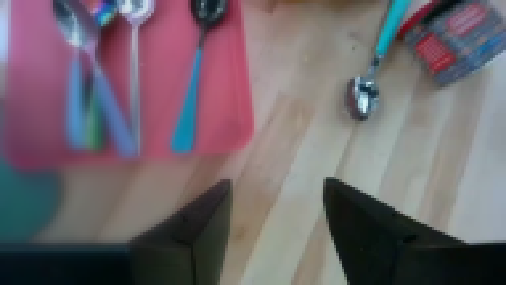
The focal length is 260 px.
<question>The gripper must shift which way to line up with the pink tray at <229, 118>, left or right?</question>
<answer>Left</answer>
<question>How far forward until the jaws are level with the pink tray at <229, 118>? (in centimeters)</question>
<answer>16.1cm</answer>
